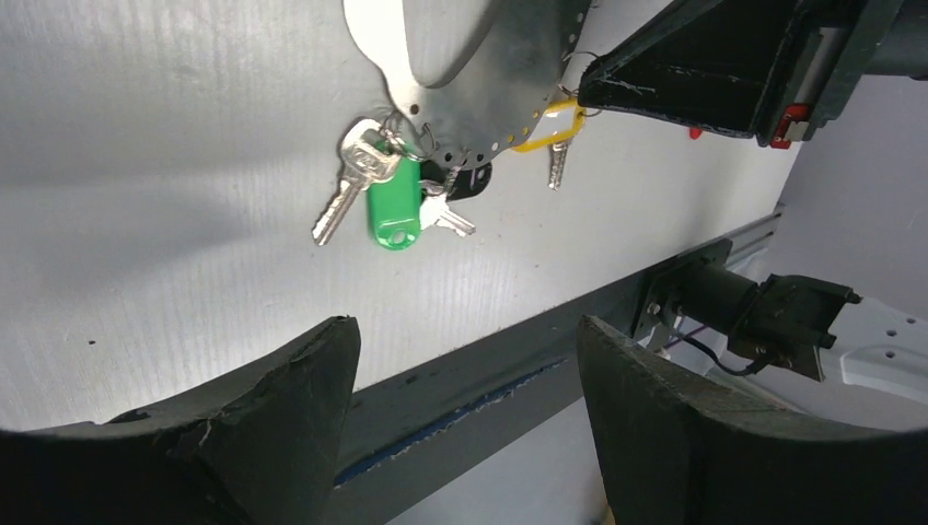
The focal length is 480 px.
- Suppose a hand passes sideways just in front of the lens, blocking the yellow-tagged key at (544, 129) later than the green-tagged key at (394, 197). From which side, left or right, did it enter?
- left
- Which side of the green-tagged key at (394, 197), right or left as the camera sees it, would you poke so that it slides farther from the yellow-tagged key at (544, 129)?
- right
